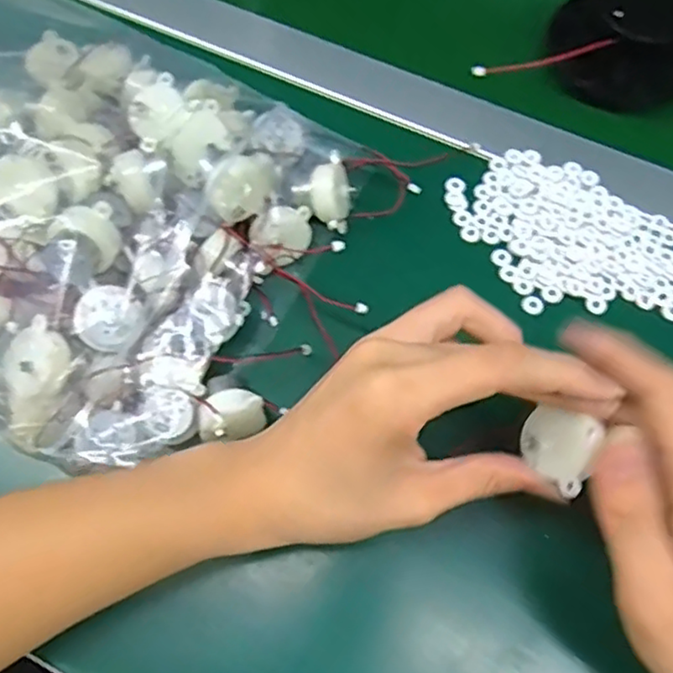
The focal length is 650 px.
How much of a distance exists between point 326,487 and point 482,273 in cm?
17.3

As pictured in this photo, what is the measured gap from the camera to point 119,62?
1.298 ft

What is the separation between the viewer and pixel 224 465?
0.276m

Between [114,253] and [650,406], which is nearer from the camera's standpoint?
[650,406]

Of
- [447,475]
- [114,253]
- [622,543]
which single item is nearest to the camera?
[622,543]

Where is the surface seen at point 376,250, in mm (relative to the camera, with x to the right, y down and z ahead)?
(23, -49, 372)

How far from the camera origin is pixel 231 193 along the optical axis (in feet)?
1.017

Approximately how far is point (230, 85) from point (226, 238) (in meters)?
0.110

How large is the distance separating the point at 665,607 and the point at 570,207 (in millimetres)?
227

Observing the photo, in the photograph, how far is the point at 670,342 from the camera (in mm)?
355

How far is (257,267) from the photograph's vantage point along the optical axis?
316 millimetres

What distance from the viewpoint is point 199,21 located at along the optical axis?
0.469m

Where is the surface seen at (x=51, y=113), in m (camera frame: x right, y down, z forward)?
(-0.149, -0.117, 0.341)

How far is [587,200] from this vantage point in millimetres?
378

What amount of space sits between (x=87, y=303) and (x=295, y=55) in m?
0.288

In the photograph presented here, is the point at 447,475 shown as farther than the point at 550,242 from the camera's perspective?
No

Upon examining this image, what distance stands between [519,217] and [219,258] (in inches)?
6.76

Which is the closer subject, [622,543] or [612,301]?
[622,543]

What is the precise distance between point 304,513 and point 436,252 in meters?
0.179

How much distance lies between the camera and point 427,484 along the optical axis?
10.39 inches

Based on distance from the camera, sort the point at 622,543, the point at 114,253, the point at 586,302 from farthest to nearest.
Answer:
1. the point at 586,302
2. the point at 114,253
3. the point at 622,543

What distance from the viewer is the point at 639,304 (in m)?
0.359

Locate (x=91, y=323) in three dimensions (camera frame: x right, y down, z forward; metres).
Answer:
(-0.112, -0.006, 0.296)
